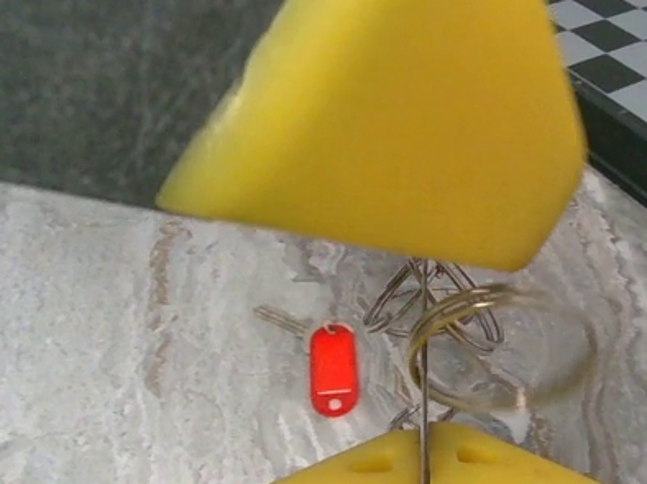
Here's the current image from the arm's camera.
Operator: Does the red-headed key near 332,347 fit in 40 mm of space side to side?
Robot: yes
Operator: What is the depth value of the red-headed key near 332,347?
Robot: roughly 31 cm
